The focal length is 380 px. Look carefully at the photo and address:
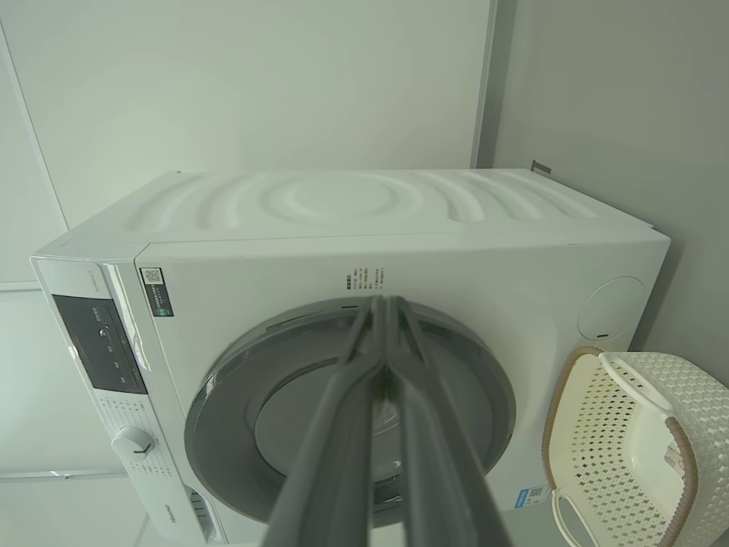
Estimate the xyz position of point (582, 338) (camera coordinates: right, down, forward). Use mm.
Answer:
(304, 91, 514)

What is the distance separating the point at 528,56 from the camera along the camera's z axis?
2.812 feet

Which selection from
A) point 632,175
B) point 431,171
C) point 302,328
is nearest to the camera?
point 302,328

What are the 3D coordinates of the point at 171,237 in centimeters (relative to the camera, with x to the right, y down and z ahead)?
(-23.0, -4.3, 44.5)

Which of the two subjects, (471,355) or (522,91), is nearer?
(471,355)

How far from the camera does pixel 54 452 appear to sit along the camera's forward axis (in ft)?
4.128

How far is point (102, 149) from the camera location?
88.7 cm

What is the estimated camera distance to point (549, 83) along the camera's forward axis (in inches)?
30.81

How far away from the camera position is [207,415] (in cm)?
44.5

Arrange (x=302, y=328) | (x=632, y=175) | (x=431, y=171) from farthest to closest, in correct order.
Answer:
(x=431, y=171) > (x=632, y=175) > (x=302, y=328)

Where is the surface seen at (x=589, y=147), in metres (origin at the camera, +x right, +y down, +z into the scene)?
(0.410, -0.231, 0.669)

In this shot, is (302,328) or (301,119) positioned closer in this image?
(302,328)

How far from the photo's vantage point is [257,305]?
43.5 centimetres

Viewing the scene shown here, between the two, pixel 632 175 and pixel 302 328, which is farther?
pixel 632 175

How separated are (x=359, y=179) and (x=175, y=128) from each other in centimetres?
52.1

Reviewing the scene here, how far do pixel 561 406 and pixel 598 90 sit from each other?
21.38 inches

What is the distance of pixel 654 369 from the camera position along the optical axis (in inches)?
18.14

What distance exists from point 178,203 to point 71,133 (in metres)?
0.569

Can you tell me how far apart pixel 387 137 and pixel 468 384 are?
671 mm

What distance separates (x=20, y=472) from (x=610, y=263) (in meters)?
1.882

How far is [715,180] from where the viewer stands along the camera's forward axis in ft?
1.454

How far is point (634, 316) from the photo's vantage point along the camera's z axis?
507 mm

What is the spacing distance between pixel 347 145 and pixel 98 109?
58.1cm
